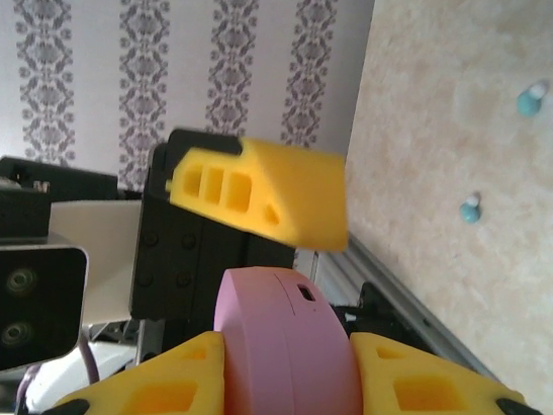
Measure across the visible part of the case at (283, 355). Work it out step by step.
Real size: about 2.6 cm
Edge pixels: (225, 355), (353, 355)
Size in the image = 353 - 225 = 128 px
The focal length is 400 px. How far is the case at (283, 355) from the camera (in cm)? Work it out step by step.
Distance = focal length * real size / size in the image = 400 * 2.6 / 128 = 8.1 cm
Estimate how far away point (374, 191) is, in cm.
59.3
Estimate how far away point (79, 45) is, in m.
0.58
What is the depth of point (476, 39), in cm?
40.4
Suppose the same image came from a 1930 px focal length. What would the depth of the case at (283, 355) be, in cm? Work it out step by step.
Distance = focal length * real size / size in the image = 1930 * 2.6 / 128 = 39.2 cm
